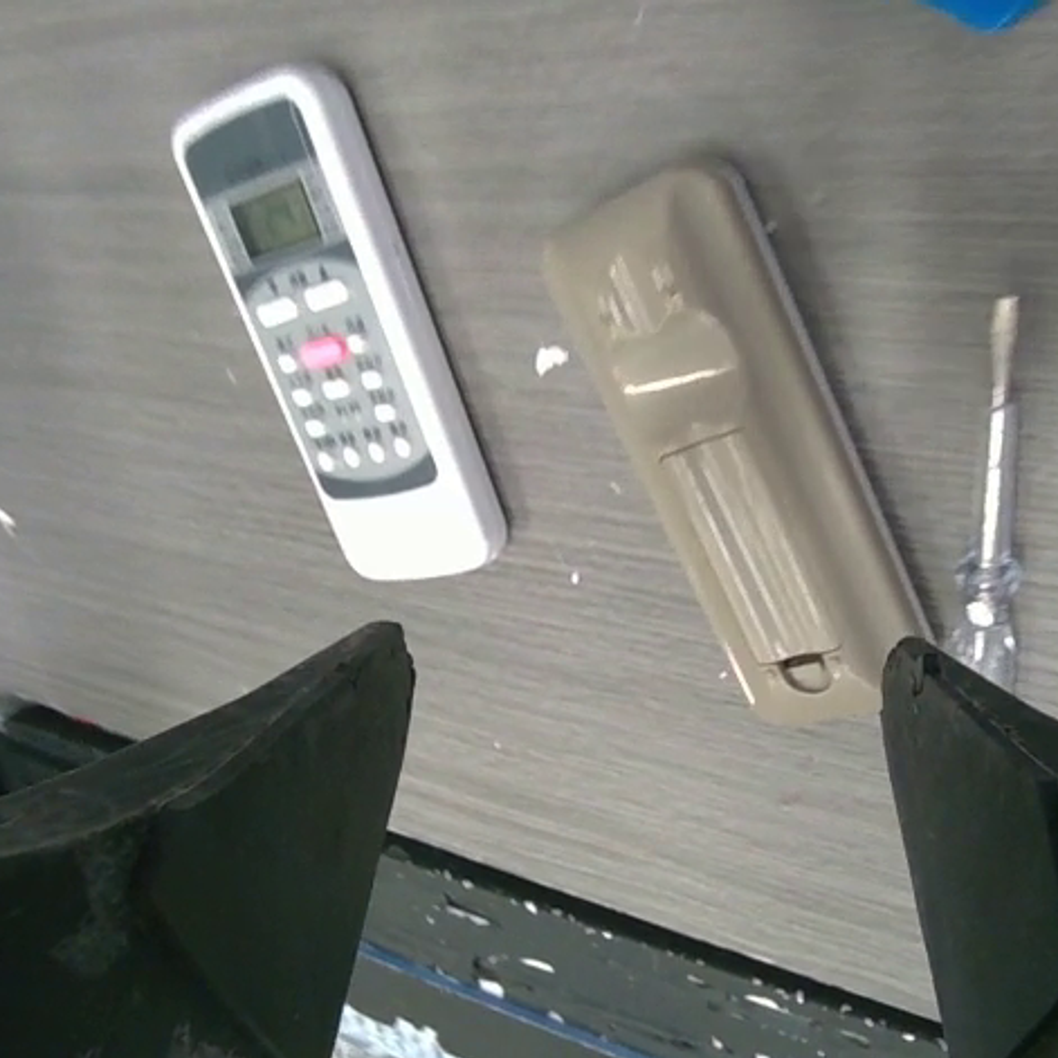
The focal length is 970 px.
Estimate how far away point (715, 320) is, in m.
0.205
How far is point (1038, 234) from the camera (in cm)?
18.9
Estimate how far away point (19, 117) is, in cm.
29.2
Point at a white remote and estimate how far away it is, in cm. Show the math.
Position in the image: (268, 144)
Edges: (244, 84), (450, 573)
Size in the image = √((450 - 244)² + (573 - 84)²) = 531 px
Real size ≈ 13.3 cm
Distance = focal length · real size / size in the image = 970 · 13.3 / 531 = 24.3 cm
